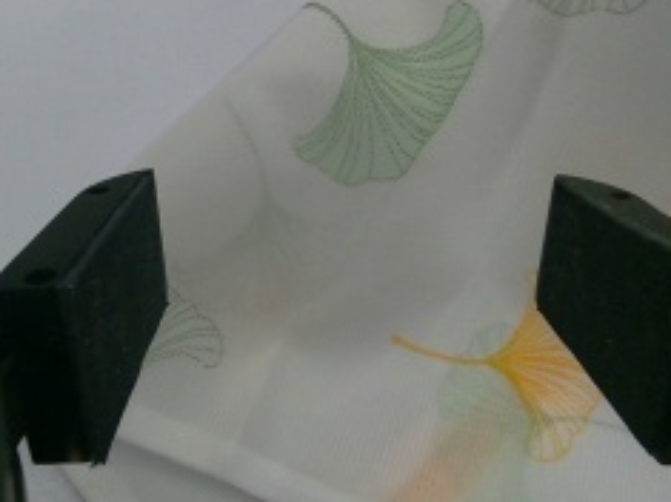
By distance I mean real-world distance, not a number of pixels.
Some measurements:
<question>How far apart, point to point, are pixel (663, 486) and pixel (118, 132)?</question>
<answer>222 millimetres</answer>
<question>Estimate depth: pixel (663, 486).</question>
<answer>179 millimetres</answer>
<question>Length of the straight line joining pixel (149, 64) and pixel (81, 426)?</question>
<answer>225 millimetres</answer>
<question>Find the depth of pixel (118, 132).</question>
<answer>245 millimetres</answer>
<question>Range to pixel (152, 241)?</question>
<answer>103 millimetres</answer>
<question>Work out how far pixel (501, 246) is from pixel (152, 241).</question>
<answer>133 millimetres</answer>
